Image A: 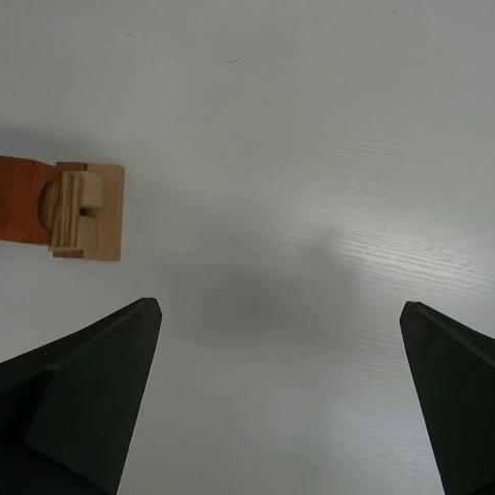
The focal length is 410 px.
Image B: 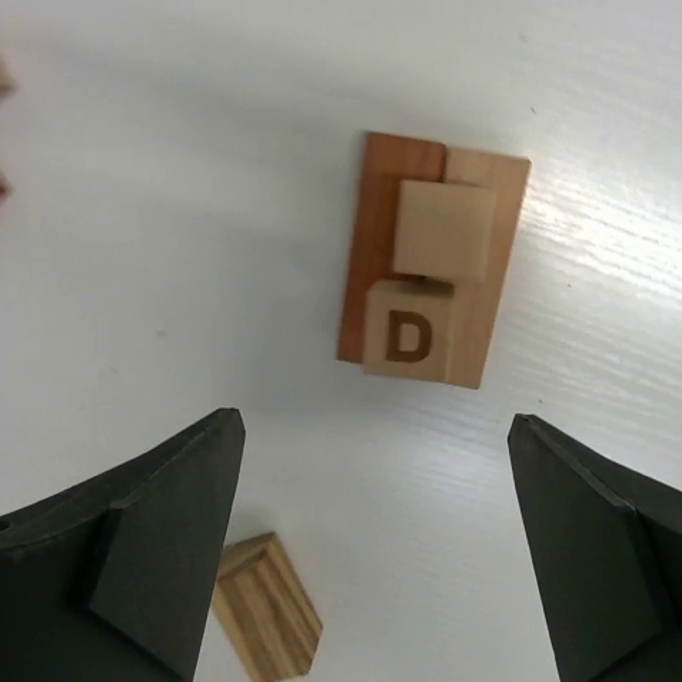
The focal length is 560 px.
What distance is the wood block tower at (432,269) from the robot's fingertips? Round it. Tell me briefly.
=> 6 cm in a straight line.
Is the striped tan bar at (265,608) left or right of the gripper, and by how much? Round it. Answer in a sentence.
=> That's 5 cm left.
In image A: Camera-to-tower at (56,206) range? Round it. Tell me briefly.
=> Estimated at 31 cm.
